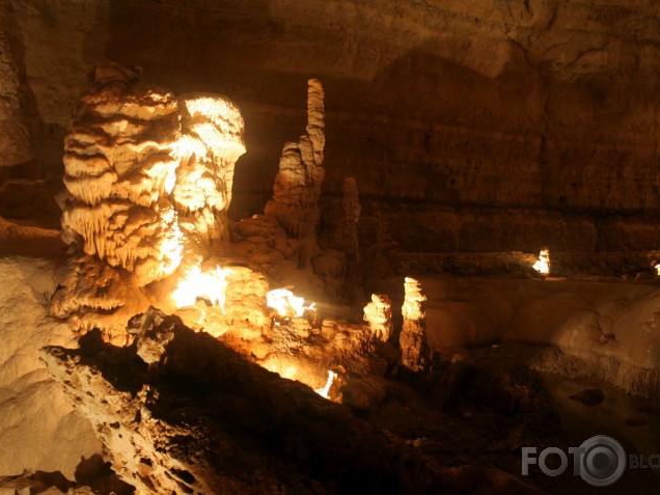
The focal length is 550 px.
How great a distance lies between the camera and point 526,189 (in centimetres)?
1667

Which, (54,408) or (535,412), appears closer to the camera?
(54,408)

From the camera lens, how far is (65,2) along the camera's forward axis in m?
12.0

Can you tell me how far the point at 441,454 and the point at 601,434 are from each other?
116 inches

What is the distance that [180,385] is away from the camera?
4.53 metres

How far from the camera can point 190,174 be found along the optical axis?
8.12 metres

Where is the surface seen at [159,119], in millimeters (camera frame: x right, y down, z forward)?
(-2280, -1704, 7244)

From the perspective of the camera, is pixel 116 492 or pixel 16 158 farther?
pixel 16 158

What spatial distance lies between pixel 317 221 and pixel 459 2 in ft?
27.6

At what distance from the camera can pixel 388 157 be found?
50.0 feet

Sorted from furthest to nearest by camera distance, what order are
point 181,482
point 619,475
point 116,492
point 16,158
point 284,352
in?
1. point 16,158
2. point 284,352
3. point 619,475
4. point 116,492
5. point 181,482

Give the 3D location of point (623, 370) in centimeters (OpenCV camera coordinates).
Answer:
(498, 210, 945)

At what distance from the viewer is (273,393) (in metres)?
4.55

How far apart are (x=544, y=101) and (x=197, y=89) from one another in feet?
34.2

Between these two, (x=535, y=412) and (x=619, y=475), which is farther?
(x=535, y=412)

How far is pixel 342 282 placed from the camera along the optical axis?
10.4 m

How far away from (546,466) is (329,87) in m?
10.9

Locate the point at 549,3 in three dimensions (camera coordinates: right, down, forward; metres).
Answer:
(6.15, -6.84, 15.51)

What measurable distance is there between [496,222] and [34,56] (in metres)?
12.5

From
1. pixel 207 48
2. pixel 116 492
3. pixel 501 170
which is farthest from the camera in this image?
pixel 501 170

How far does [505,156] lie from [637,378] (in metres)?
8.80

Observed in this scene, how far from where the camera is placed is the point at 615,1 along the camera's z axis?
1572 cm

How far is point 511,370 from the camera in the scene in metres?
9.05
